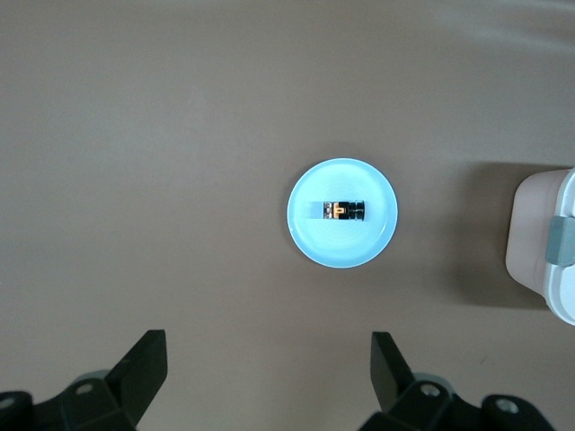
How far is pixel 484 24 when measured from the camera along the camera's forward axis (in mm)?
572

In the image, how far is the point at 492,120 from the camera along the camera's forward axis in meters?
0.59

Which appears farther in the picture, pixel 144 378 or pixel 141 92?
pixel 141 92

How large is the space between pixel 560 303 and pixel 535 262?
0.228ft

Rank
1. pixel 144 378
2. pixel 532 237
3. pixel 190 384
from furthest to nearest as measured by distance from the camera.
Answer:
pixel 190 384, pixel 532 237, pixel 144 378

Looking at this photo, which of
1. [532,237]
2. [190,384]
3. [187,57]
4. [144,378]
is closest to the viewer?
[144,378]

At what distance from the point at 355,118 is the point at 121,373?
1.795 ft

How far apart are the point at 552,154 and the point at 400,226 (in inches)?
11.46

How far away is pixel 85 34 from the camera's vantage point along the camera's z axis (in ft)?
1.86

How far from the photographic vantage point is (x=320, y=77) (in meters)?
0.58

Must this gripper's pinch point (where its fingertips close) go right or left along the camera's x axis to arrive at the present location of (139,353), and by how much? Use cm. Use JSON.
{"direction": "left", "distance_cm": 4.5}

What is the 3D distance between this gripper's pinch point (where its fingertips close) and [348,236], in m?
0.46

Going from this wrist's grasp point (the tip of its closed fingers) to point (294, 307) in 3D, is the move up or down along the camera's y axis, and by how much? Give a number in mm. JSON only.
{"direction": "down", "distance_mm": 96}

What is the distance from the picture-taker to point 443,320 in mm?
630

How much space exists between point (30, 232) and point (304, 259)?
18.86 inches

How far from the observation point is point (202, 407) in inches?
25.37

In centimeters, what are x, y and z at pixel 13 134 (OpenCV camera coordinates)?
(-46.8, -14.4, 58.2)

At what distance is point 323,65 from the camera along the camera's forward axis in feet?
1.89

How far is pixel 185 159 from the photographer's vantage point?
59.1 centimetres

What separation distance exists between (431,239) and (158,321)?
50.9 centimetres

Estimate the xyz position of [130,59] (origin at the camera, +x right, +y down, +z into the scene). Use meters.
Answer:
(-0.264, -0.264, 0.571)

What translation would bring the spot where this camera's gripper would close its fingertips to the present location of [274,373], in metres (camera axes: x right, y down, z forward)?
(-0.019, 0.221, 0.474)

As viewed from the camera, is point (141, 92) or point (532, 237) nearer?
point (532, 237)

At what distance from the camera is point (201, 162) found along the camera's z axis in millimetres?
592

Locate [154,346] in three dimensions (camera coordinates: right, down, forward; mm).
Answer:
(-54, 50, 137)

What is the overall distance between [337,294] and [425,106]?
1.173ft

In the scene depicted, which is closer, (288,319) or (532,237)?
(532,237)
